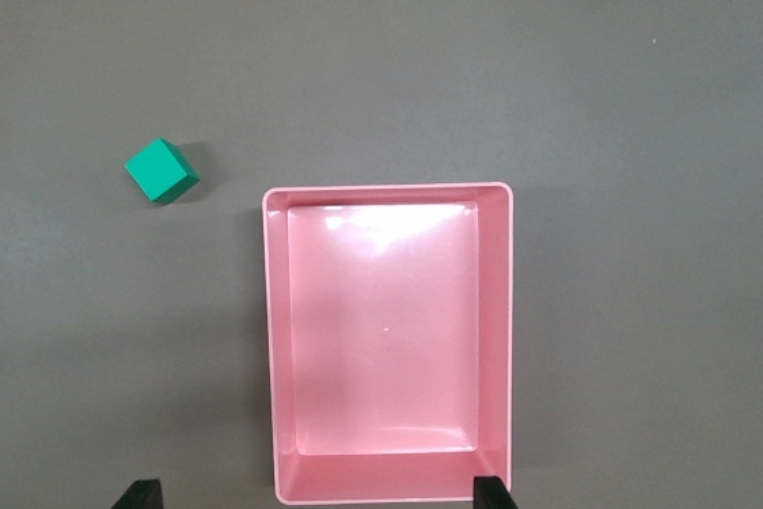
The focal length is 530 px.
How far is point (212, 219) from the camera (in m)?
0.605
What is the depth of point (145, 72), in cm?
58.7
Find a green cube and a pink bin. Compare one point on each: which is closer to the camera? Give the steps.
Green cube: pixel (162, 170), depth: about 55.2 cm
Pink bin: pixel (391, 277), depth: about 60.8 cm
Comparison: 55.2 < 60.8
Answer: green cube
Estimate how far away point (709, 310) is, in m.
0.608
